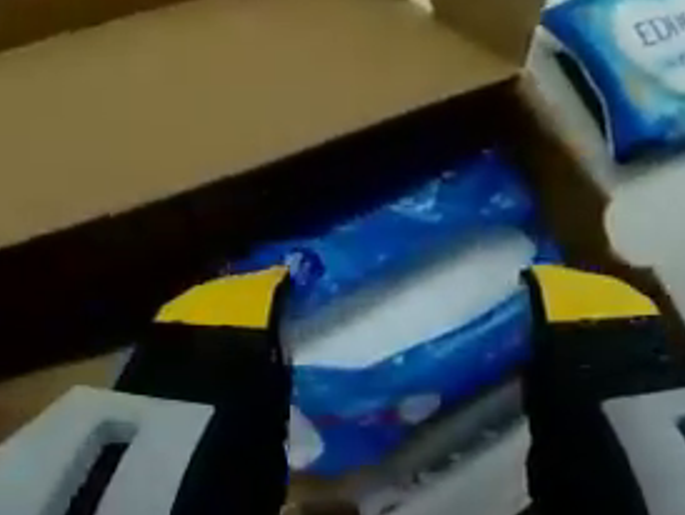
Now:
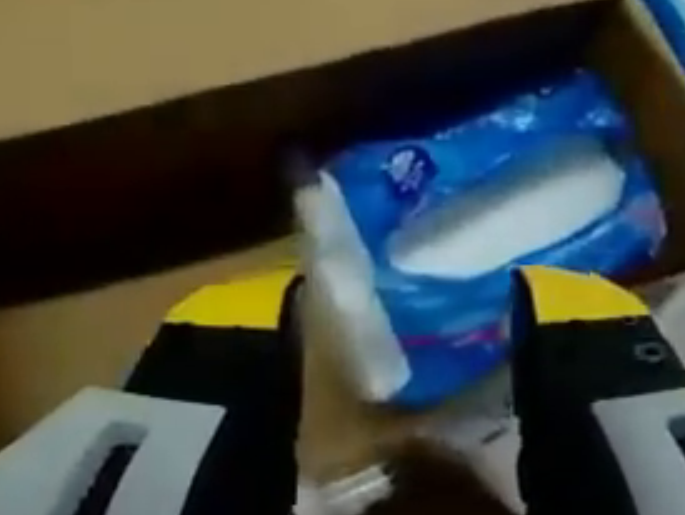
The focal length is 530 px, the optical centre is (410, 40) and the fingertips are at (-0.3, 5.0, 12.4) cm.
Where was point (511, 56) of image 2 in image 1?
[414, 143]
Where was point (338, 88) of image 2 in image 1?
[242, 198]
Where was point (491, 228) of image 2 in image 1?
[386, 321]
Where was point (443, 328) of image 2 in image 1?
[344, 411]
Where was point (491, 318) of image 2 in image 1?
[384, 405]
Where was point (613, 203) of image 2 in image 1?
[508, 294]
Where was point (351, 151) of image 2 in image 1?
[259, 249]
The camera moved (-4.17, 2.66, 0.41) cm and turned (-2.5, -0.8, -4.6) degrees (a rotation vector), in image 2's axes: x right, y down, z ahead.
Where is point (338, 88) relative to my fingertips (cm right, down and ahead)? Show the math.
In image 1: (242, 198)
Lens distortion: too large to triangulate
Estimated depth ~ 15.9 cm
Right of the camera = (x - centre x) * depth / focal length = (338 - 410) * 15.9 / 530 = -2.2 cm
Down from the camera = (y - centre y) * depth / focal length = (88 - 40) * 15.9 / 530 = 1.4 cm
From the fingertips = (right, down, depth) - fingertips = (-2.2, 1.4, 15.9) - (-0.3, 5.0, 12.4) = (-1.9, -3.6, 3.5) cm
Between the fingers? no
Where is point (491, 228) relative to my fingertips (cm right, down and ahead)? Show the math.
In image 1: (386, 321)
Lens distortion: too large to triangulate
Estimated depth ~ 17.3 cm
Right of the camera ~ 2.8 cm
Down from the camera ~ 6.5 cm
From the fingertips = (right, down, depth) - fingertips = (2.8, 6.5, 17.3) - (-0.3, 5.0, 12.4) = (3.1, 1.5, 4.9) cm
Between the fingers? no
